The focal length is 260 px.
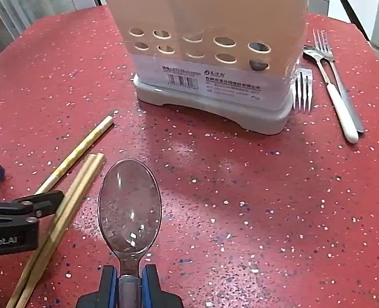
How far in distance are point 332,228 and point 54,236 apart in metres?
0.220

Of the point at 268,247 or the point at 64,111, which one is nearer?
the point at 268,247

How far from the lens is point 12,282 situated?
0.503 feet

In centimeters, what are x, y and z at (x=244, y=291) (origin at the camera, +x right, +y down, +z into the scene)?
(4.0, 8.6, 15.1)

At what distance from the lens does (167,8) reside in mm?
163

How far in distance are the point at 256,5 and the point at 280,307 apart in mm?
188

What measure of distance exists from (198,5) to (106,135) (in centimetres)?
15.1

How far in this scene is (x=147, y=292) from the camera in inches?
3.38

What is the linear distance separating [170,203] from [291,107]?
0.147 meters

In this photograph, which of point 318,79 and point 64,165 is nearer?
point 64,165

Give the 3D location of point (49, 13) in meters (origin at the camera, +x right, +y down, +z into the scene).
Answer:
(-0.410, -0.492, 0.675)

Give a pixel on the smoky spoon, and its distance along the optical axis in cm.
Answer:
(130, 203), 12.5 cm

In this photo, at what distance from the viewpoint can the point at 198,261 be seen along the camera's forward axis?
0.542 feet

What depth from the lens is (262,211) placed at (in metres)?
0.186

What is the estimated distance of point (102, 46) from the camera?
368 millimetres

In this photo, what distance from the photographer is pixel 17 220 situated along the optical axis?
0.125 metres

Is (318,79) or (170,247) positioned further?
(318,79)

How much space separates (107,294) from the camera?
80 mm
